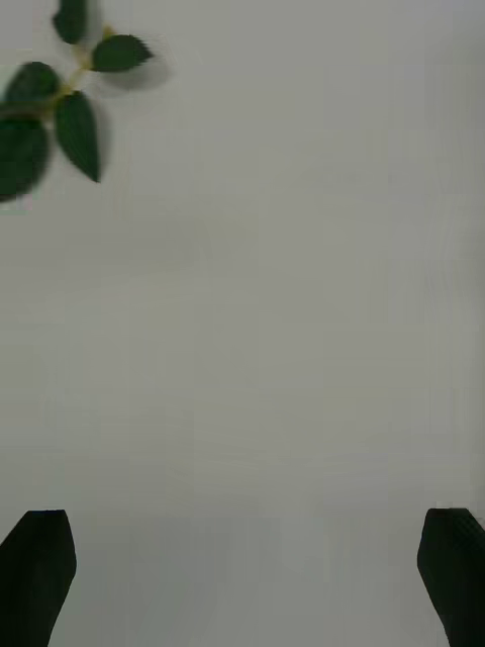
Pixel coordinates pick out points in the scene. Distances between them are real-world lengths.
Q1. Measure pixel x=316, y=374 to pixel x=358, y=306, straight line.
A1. Between pixel x=316, y=374 and pixel x=358, y=306, the distance is 4.7cm.

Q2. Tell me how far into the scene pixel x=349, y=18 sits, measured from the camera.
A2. Pixel x=349, y=18 lies at roughly 22.5cm from the camera.

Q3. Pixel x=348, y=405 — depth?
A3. In camera coordinates, pixel x=348, y=405 has a depth of 23.7cm.

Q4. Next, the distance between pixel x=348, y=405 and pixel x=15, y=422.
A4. Between pixel x=348, y=405 and pixel x=15, y=422, the distance is 22.9cm.

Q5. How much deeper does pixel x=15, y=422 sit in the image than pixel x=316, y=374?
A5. The additional distance from the camera to pixel x=15, y=422, beyond pixel x=316, y=374, is 4.1cm.

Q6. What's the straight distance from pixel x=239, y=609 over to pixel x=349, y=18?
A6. The 3D distance between pixel x=239, y=609 and pixel x=349, y=18 comes to 36.8cm.

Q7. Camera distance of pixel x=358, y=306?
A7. The depth of pixel x=358, y=306 is 23.3cm.

